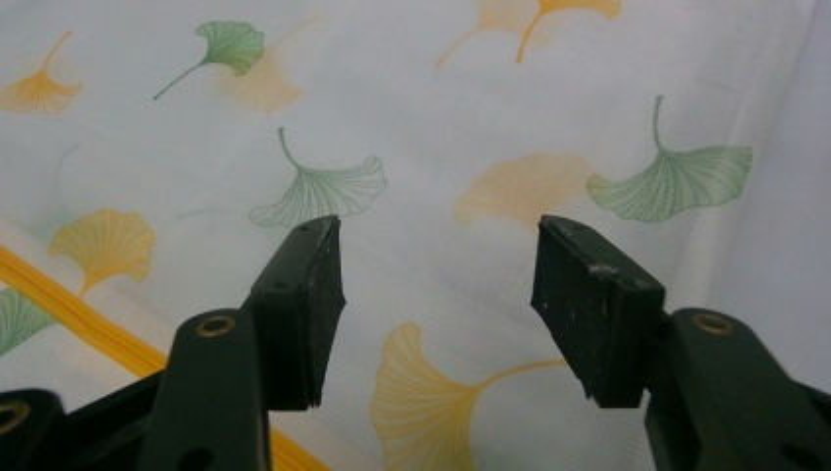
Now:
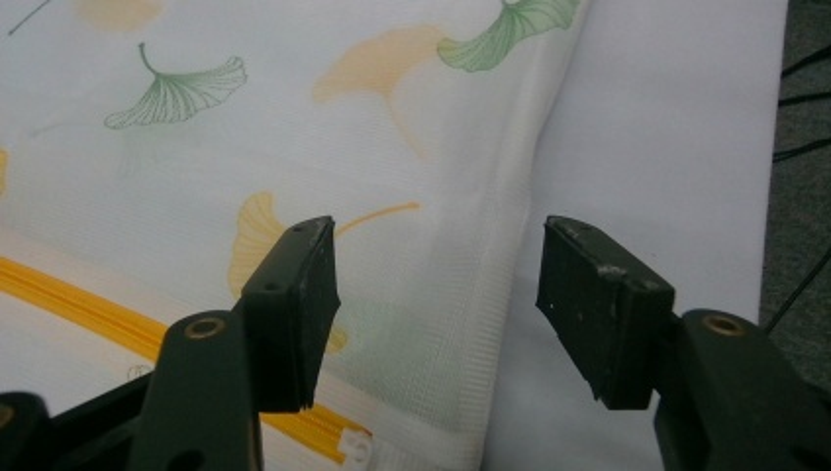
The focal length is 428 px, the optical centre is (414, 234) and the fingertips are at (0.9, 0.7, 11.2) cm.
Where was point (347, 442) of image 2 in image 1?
out of view
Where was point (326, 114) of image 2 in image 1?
[470, 238]
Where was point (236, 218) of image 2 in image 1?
[380, 348]
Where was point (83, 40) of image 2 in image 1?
[225, 117]
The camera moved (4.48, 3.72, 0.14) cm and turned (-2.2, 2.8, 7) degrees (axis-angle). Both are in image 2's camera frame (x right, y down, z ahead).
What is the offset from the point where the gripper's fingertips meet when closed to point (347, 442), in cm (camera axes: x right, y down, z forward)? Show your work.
Match in image 1: out of view, so can't triangulate
Depth ≈ 12.1 cm
Right of the camera = (x - centre x) * depth / focal length = (347 - 414) * 12.1 / 428 = -1.9 cm
Down from the camera = (y - centre y) * depth / focal length = (442 - 234) * 12.1 / 428 = 5.9 cm
Offset = (right, down, depth) - fingertips = (-1.9, 5.9, 12.1) - (0.9, 0.7, 11.2) = (-2.8, 5.2, 0.9) cm
Between the fingers? no
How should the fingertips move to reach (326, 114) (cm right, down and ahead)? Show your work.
Match in image 1: (470, 238)
Lens distortion: small
With the camera's turn undone = (470, 238) rotated by (2.2, -2.8, -7) degrees = (448, 216)
Disparity in x = 448 - 326 = 122 px
Pixels from centre = 448 - 414 = 34 px
Depth = (focal length * move right - pixels from centre * move ahead) / disparity = (428 * 4.48 - 34 * 0.14) / 122 = (1917.44 - 4.76) / 122 = 1912.68 / 122 = 15.7 cm
Right of the camera = (x - centre x) * depth / focal length = (326 - 414) * 15.7 / 428 = -3.2 cm
Down from the camera = (y - centre y) * depth / focal length = (114 - 234) * 15.7 / 428 = -4.4 cm
Offset = (right, down, depth) - fingertips = (-3.2, -4.4, 15.7) - (0.9, 0.7, 11.2) = (-4.1, -5.1, 4.5) cm
Between the fingers? no
